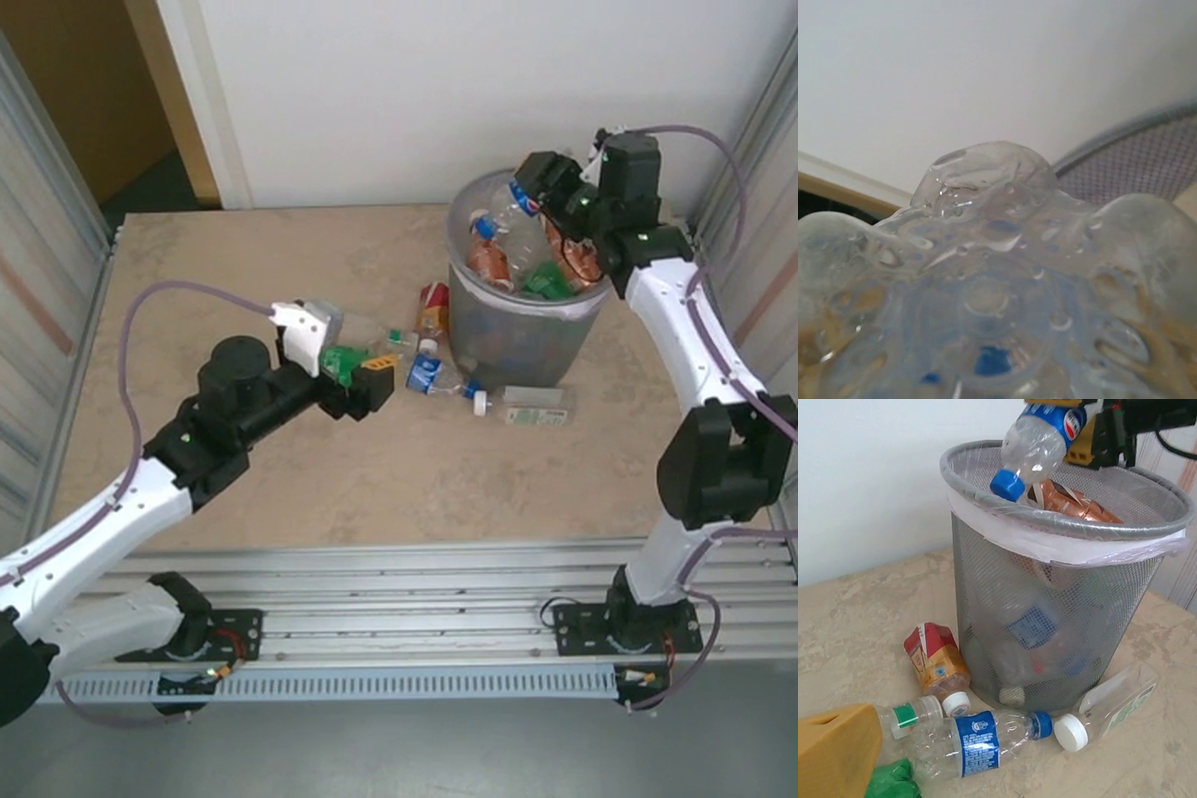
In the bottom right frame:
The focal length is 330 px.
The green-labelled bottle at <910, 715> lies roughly 307 millimeters from the fingertips.
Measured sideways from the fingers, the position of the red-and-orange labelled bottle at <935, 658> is 127 millimeters left.
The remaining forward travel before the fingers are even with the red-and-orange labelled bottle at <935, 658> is 256 millimeters.
